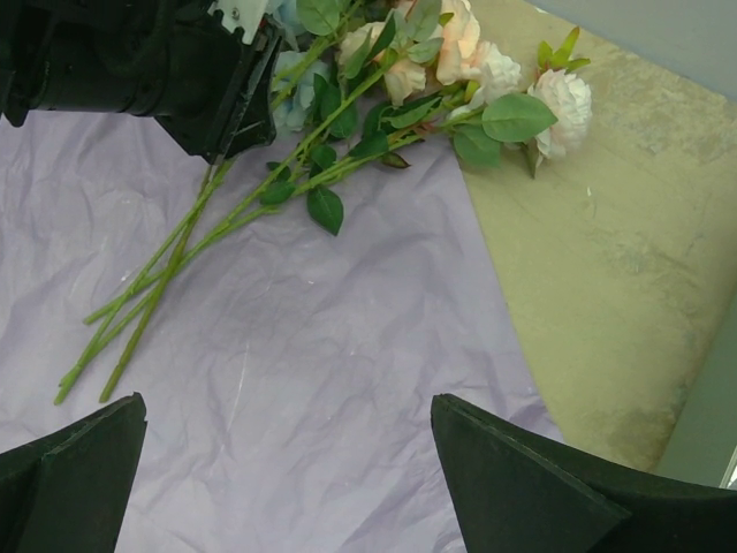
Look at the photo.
Q: Of the gripper's left or right sides in the wrist camera view, which one has the bloom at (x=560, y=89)?
A: right
Q: A card covers exactly one half of the image, right or left. Which half must it be if the bloom is showing?
A: left
